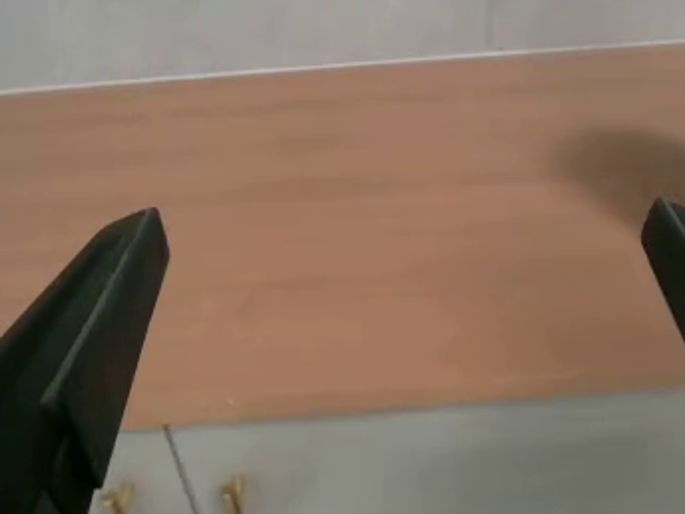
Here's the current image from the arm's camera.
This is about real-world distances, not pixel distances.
distance from the spot at (458, 198) to the spot at (656, 166) is roughly 7.8 inches
The spot at (345, 136) lies at a distance from the spot at (90, 190) of about 10.4 inches.
From the camera's viewpoint, the farther of the spot at (656, 166) and the spot at (88, 46) is the spot at (88, 46).
Seen from the camera, the spot at (345, 136) lies at a depth of 27.7 inches.
Between the spot at (200, 220) and the spot at (216, 154), the distance is 5.2 inches.
